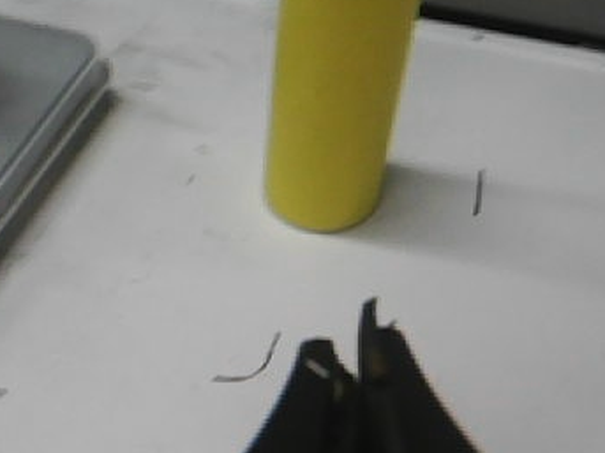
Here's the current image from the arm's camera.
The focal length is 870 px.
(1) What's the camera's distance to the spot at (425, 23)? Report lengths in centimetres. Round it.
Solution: 59cm
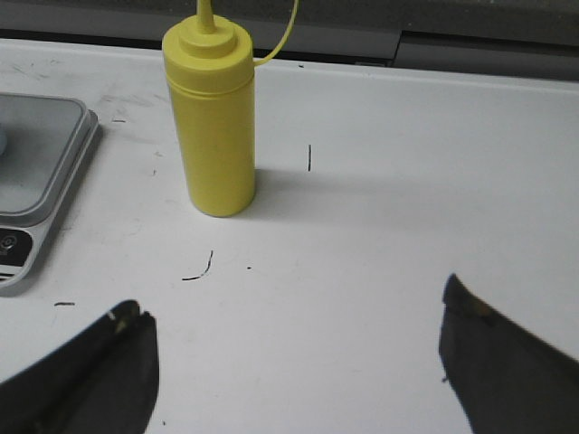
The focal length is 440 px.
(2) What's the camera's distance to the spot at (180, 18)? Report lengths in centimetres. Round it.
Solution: 52cm
